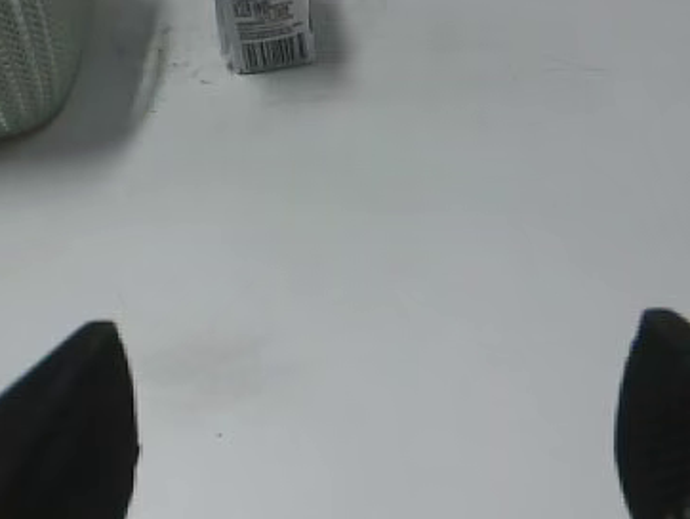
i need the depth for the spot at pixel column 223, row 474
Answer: It's 33.8 cm away.
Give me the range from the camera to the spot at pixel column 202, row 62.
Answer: The camera is 47.0 cm from the spot at pixel column 202, row 62.
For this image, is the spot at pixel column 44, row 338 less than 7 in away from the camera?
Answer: no
